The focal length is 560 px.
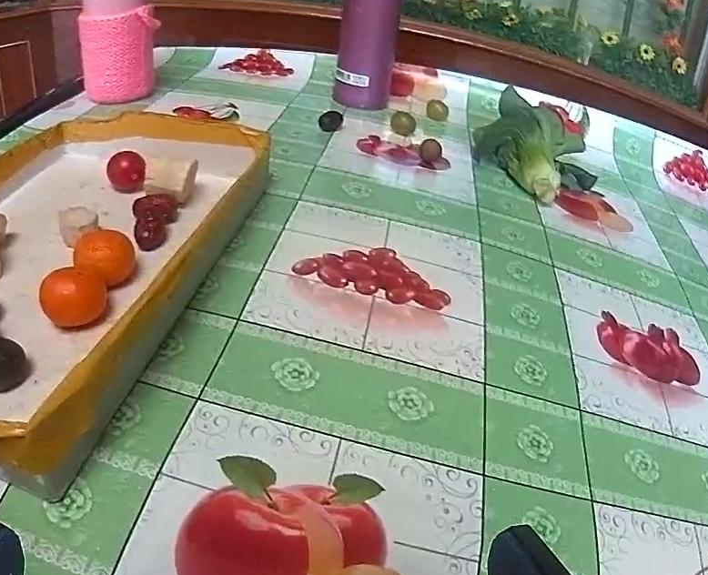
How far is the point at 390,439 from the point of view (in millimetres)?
245

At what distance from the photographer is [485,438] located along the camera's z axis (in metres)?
0.26

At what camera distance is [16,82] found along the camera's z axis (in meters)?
1.29

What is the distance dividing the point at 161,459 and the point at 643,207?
0.54 metres

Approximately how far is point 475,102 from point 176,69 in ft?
1.21

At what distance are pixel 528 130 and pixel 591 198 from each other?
0.331 feet

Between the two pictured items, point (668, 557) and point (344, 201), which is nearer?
point (668, 557)

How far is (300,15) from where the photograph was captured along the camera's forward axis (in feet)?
4.05

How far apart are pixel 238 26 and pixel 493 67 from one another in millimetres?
617

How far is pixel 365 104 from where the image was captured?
59.5 centimetres

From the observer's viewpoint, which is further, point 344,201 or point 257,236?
point 344,201

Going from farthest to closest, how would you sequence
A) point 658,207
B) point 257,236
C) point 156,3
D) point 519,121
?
point 156,3
point 658,207
point 519,121
point 257,236

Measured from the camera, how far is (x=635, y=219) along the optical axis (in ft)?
1.69

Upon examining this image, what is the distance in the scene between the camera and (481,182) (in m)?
0.49

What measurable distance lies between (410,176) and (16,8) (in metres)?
1.37

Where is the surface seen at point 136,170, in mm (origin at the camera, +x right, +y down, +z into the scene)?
(-150, -86, 369)

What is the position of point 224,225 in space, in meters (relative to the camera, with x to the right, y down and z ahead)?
(-0.071, -0.035, 0.304)

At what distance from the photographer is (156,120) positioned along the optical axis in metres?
0.39

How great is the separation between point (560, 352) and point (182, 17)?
50.80 inches

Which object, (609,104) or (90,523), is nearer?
(90,523)

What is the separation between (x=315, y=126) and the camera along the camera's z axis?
53.4 cm

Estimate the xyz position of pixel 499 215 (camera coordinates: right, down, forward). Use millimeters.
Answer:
(119, -60, 445)

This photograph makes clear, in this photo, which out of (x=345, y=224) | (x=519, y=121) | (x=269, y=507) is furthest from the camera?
(x=519, y=121)
